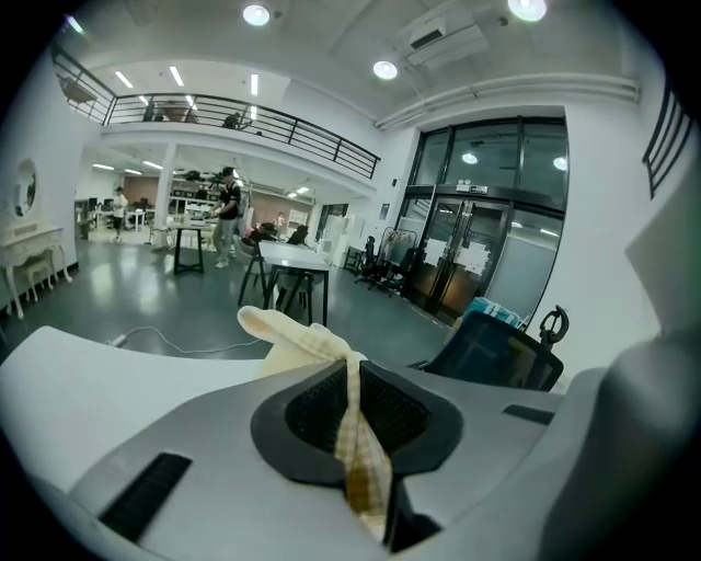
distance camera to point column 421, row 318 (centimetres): 301.2
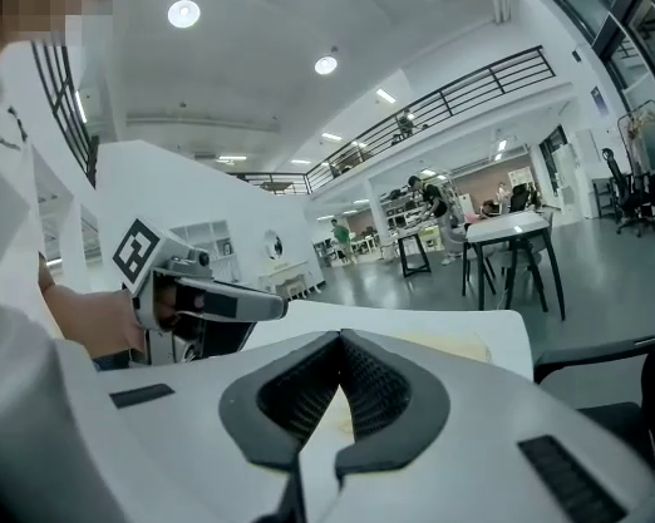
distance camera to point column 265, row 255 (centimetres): 368.1
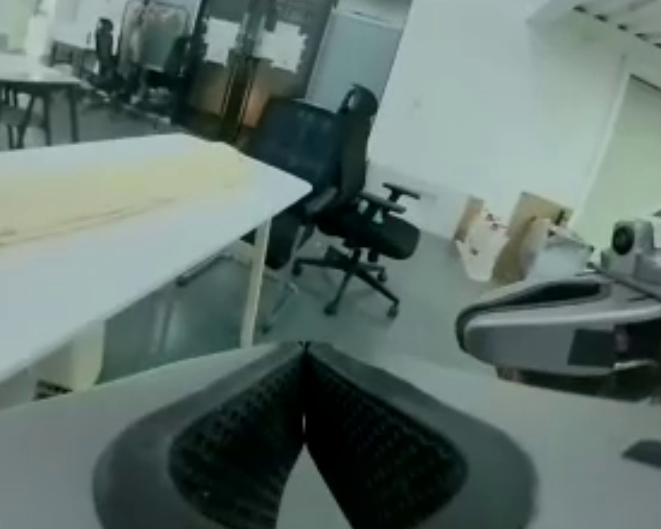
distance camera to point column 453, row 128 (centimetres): 345.8
